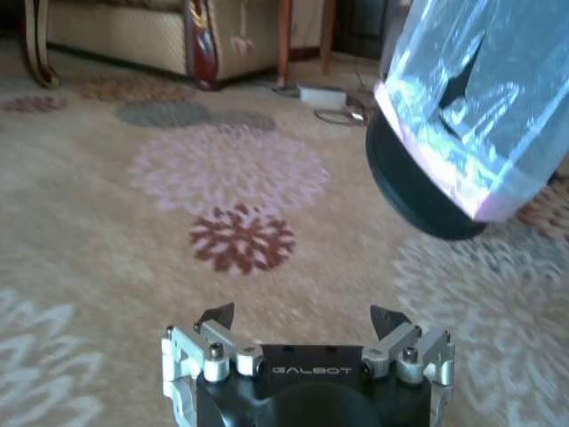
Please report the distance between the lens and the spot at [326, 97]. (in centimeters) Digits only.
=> 157.3
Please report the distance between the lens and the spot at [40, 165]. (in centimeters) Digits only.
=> 74.6
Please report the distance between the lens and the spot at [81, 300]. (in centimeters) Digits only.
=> 45.2
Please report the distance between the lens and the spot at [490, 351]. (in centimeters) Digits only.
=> 45.4
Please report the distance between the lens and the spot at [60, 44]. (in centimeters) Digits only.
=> 185.2
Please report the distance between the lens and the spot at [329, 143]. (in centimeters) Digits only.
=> 110.1
